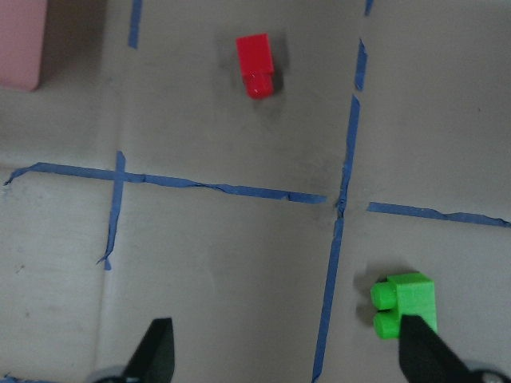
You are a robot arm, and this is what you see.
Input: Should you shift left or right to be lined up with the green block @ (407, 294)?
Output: right
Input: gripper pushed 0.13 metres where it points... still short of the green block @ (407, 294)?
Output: Yep.
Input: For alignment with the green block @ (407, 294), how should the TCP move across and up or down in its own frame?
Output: Right: 0.136 metres / down: 0.067 metres.
